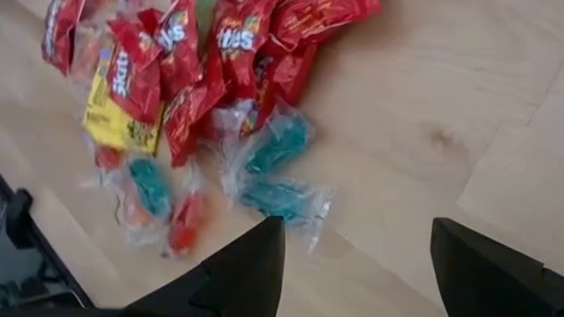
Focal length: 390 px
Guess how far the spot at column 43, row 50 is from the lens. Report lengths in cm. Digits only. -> 42.2
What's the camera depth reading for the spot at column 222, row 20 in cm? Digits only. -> 26.1
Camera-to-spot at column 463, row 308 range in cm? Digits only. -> 8.2
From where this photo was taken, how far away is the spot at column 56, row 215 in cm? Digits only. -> 39.4
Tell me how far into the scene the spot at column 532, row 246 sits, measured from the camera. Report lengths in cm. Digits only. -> 15.8
